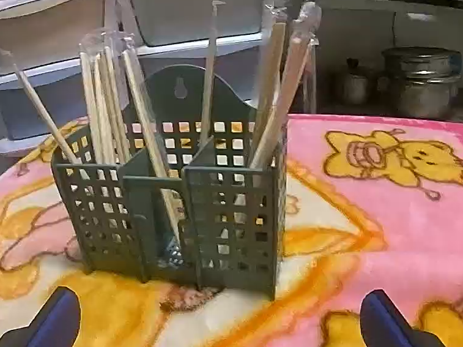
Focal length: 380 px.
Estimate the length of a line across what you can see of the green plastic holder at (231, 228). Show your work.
True span ~ 17.6 cm
Edges: (157, 278), (184, 65)
Apparent span = sqrt((184 - 157)**2 + (278 - 65)**2) = 215 px
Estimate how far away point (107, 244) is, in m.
0.305
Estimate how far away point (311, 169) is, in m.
0.461
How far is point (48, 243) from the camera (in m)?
0.368
